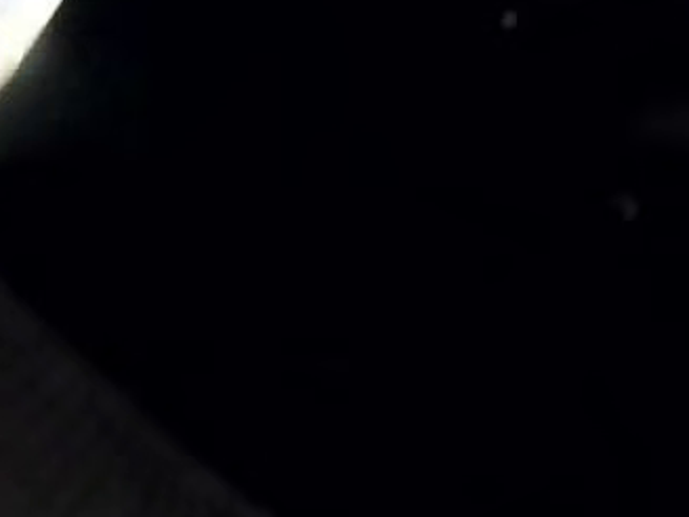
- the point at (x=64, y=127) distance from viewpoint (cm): 8
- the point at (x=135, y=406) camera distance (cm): 7
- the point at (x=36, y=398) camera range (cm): 7
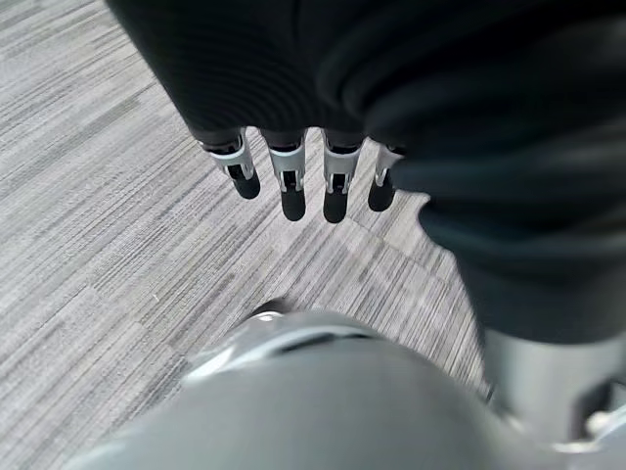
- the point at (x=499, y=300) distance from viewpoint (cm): 7
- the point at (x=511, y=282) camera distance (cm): 6
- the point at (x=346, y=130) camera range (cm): 8
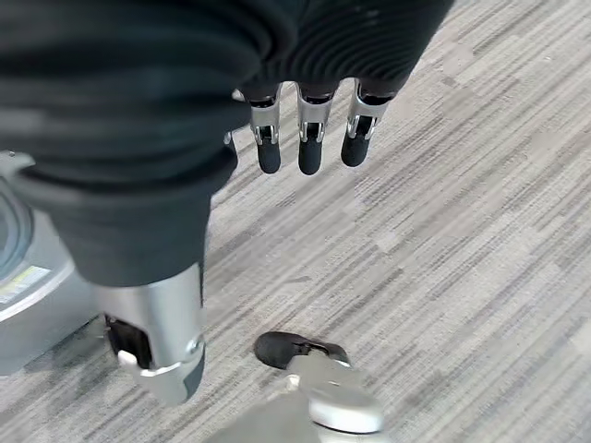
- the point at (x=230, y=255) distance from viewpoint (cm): 65
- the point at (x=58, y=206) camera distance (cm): 8
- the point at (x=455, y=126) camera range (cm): 66
